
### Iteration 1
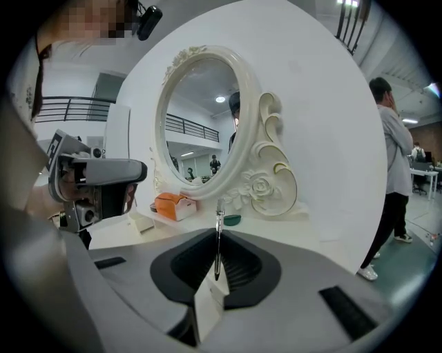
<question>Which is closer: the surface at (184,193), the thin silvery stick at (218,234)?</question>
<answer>the thin silvery stick at (218,234)</answer>
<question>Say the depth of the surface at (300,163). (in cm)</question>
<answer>approximately 19.9 cm</answer>
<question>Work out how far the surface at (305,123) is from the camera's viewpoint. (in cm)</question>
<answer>approximately 18.1 cm</answer>

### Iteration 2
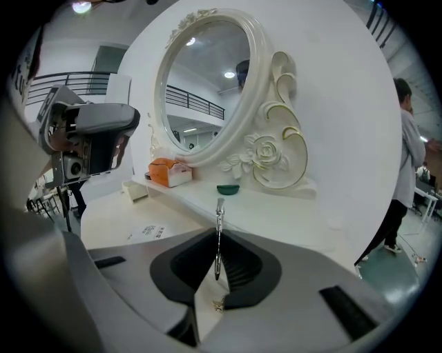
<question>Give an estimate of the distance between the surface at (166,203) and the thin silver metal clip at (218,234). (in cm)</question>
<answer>approximately 32.6 cm</answer>
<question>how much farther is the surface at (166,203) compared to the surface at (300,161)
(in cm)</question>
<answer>approximately 18.1 cm</answer>
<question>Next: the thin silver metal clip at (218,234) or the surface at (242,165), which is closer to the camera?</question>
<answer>the thin silver metal clip at (218,234)</answer>
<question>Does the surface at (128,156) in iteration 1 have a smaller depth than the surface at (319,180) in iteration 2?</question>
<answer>nope</answer>
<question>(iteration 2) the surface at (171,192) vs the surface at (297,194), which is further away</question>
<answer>the surface at (171,192)</answer>
